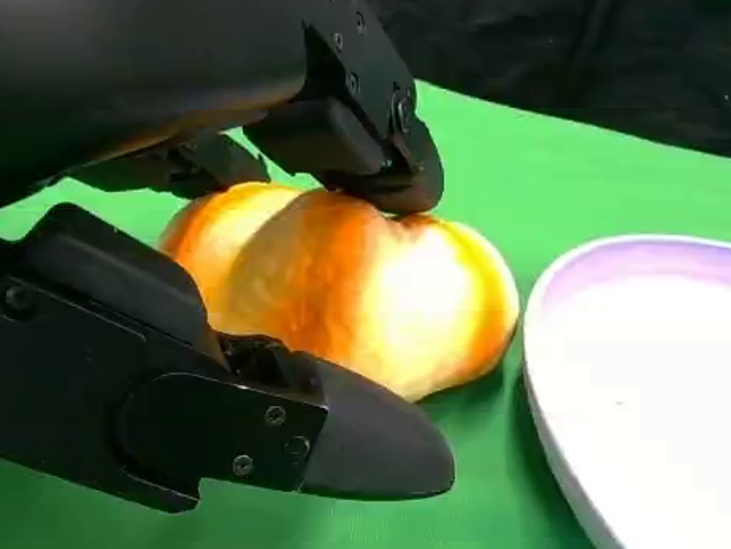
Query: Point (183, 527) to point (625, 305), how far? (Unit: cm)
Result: 16.3 centimeters
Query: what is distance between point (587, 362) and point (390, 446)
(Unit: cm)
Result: 11.5 centimeters
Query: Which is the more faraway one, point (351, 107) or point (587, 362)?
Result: point (587, 362)
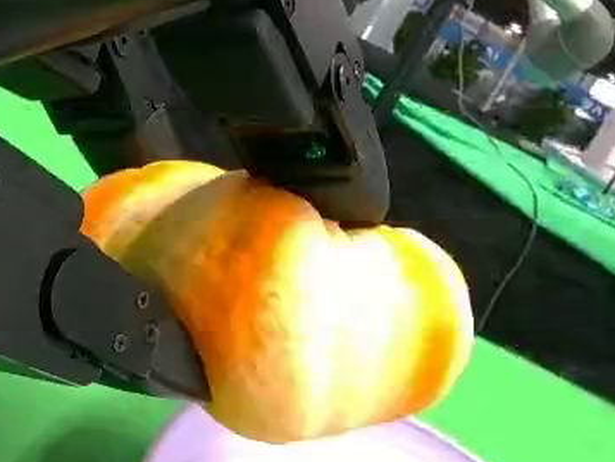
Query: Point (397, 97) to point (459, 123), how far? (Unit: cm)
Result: 27.2 centimeters
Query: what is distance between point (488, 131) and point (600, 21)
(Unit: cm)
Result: 52.4 centimeters
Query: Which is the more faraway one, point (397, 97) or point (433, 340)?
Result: point (397, 97)
